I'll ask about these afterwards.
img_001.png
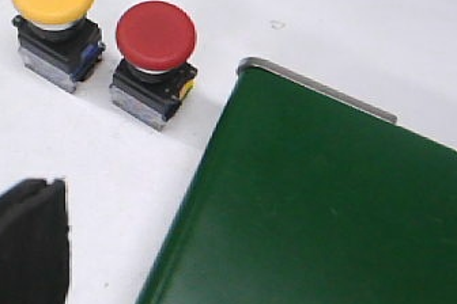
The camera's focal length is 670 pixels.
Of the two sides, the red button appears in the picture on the left.
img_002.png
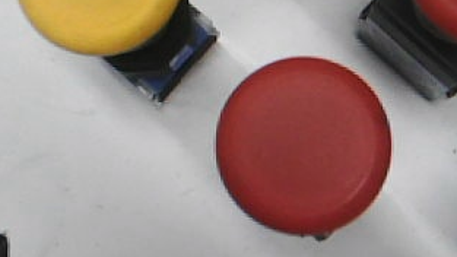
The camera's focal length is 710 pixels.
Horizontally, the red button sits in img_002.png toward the right.
